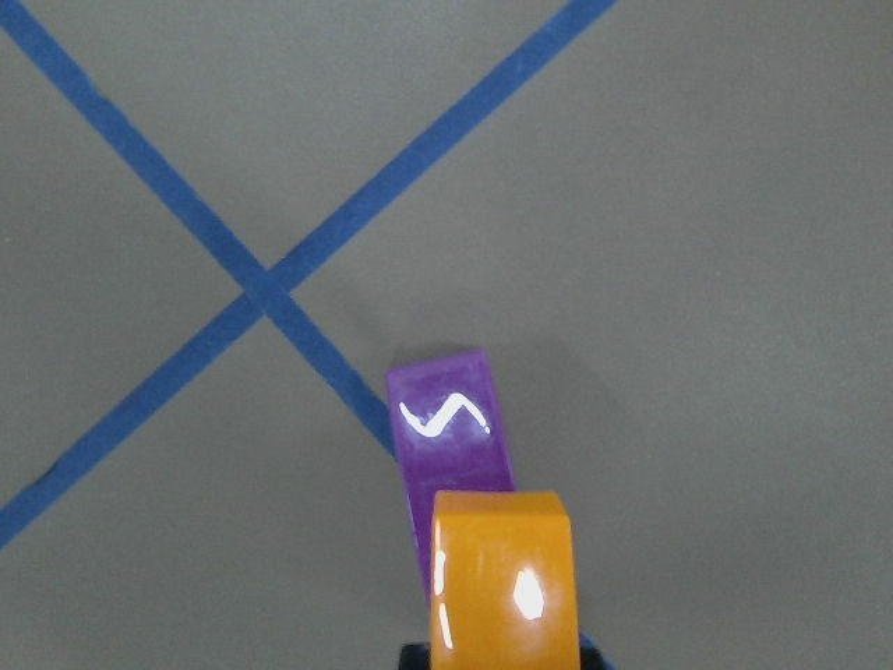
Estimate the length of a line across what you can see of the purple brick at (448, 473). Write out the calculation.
Actual size ≈ 2.9 cm
Edges: (404, 482), (508, 461)
Apparent size = √((508 − 404)² + (482 − 461)²) = 106 px
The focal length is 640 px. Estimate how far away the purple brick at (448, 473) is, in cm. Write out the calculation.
Distance from the camera = focal length × actual size / apparent size = 640 × 2.9 / 106 = 17.5 cm
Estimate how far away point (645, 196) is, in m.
0.208
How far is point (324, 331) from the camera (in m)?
0.210
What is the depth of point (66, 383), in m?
0.210
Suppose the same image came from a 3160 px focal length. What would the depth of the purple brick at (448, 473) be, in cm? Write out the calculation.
Distance from the camera = focal length × actual size / apparent size = 3160 × 2.9 / 106 = 86.5 cm
